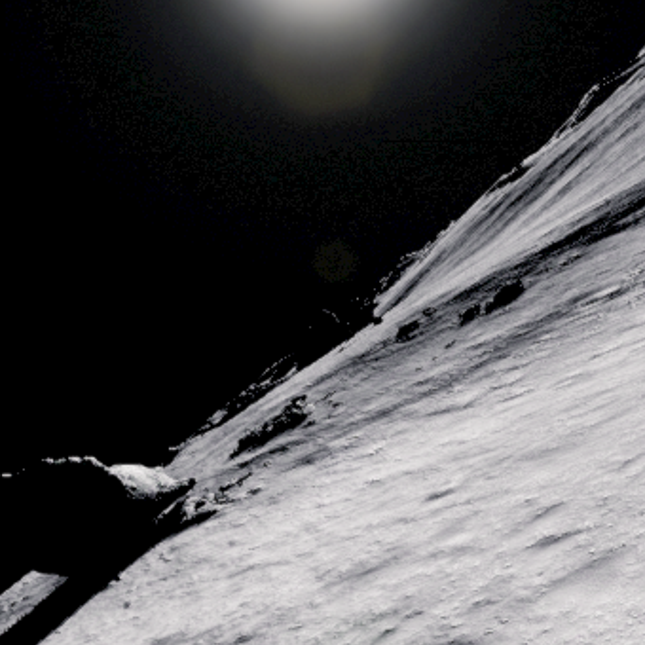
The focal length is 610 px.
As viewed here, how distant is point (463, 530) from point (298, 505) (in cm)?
1016

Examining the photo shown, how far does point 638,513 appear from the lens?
265 inches

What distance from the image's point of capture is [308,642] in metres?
8.63

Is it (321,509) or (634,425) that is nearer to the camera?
(634,425)

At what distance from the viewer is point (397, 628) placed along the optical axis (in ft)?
24.2

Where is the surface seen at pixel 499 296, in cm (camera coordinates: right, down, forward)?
(1104, -143, 3748)

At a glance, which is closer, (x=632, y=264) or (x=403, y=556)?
(x=403, y=556)

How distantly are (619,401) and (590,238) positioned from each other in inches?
1142

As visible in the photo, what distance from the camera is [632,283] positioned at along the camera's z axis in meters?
25.2

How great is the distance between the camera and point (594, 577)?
19.4 feet

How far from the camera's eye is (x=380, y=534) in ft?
39.1

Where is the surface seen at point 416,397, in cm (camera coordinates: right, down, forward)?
(416, 340, 2643)

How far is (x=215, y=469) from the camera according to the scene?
108 feet

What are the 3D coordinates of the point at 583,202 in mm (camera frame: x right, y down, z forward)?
(22782, -10266, 52865)

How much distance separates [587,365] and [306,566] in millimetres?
10080

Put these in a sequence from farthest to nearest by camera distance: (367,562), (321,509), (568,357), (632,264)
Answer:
(632,264) > (568,357) > (321,509) > (367,562)

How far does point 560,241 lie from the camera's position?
41982 millimetres

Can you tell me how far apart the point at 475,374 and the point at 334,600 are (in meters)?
16.6

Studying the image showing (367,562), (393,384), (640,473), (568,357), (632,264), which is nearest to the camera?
(640,473)

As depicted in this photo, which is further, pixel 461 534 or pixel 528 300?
pixel 528 300

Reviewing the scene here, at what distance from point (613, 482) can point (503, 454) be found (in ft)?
16.0

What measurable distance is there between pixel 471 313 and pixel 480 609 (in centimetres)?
3233

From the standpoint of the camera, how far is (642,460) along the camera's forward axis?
8202 mm
